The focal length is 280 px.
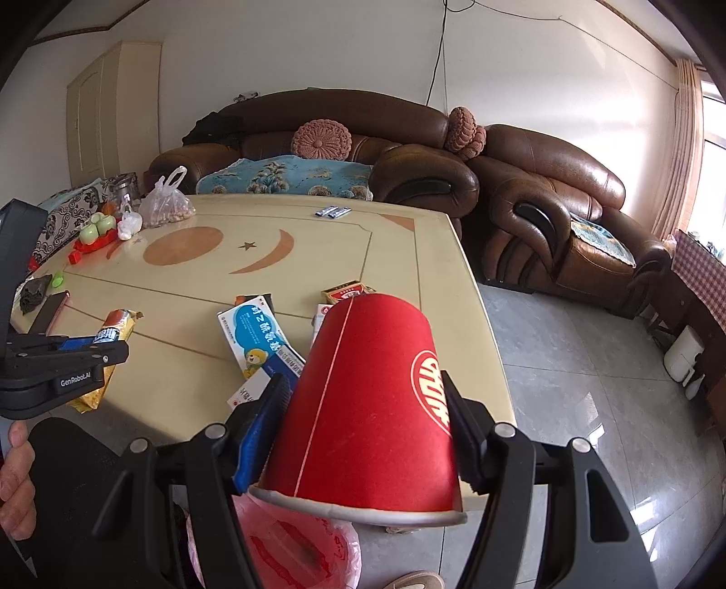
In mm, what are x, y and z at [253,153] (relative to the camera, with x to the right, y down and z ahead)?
(-705, -1025, 1570)

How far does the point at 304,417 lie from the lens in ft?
0.26

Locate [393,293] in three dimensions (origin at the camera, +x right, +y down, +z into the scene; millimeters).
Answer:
(55, -21, 446)

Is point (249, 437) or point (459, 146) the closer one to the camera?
point (249, 437)

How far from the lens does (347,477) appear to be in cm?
6.1

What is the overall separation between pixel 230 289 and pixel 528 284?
1.44 m

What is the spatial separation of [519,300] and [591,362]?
20.63 inches

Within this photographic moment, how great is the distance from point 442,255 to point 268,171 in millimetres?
1087

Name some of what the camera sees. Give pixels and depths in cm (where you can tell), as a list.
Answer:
- pink bag [291,548]
- red paper cup [372,408]: 7.6 cm

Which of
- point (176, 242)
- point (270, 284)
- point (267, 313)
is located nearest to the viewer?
point (267, 313)

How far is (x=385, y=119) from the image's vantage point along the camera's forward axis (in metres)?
1.45

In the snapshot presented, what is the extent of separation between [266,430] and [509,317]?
133.0 cm

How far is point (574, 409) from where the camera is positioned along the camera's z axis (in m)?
0.78

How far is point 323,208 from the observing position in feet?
2.42

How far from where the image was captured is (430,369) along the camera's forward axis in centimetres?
9.6

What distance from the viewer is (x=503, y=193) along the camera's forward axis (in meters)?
1.08

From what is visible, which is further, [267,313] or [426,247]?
[426,247]

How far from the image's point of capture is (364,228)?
0.65 m
